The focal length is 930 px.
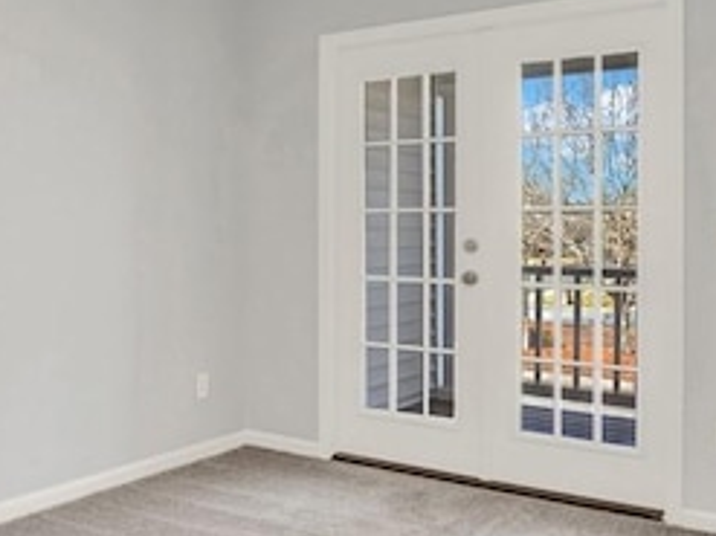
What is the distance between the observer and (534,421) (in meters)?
4.23

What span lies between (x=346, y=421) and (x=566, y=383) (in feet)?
3.70

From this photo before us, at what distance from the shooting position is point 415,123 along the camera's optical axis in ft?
14.6

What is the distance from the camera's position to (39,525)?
354 centimetres

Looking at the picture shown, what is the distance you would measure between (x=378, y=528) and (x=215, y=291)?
1.57 meters

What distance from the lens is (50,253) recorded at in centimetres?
375

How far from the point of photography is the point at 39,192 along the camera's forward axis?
3689mm

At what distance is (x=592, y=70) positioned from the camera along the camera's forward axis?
401 cm

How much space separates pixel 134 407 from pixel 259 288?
98 cm

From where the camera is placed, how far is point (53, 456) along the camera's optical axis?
12.5ft

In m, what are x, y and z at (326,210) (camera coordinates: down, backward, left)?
(-0.29, -4.64, 0.17)

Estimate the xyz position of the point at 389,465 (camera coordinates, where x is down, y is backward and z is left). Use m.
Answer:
(0.93, -4.56, -0.13)

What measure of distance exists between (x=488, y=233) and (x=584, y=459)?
1038 millimetres

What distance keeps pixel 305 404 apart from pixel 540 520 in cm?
137

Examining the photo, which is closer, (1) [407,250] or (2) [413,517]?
(2) [413,517]

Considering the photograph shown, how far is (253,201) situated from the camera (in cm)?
485

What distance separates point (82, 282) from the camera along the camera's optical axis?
3914 millimetres

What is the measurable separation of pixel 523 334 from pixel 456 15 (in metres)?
1.46

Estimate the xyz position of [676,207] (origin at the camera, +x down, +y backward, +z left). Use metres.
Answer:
(-0.25, -3.84, -1.23)
